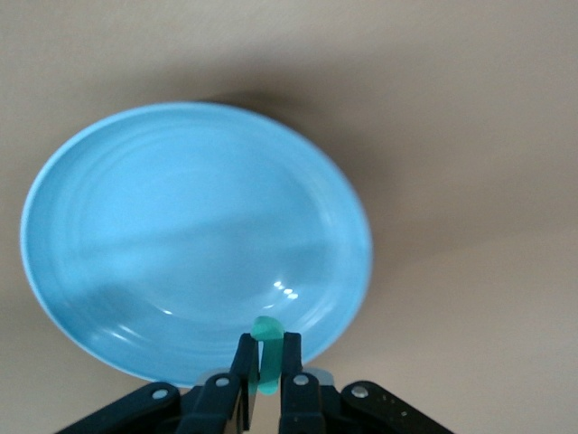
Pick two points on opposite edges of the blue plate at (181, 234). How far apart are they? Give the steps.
True span ≈ 19.4 cm
Opposite edges: (27, 276), (361, 204)
Apparent span = √((361 − 27)² + (276 − 204)²) = 342 px
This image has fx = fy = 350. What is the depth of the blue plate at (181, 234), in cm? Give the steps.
Depth = focal length × true span / apparent span = 350 × 19.4 / 342 = 19.9 cm
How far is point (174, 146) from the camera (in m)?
0.191
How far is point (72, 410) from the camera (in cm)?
28.5
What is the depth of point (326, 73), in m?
0.187
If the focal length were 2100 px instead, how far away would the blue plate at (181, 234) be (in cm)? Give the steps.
Depth = focal length × true span / apparent span = 2100 × 19.4 / 342 = 119.1 cm
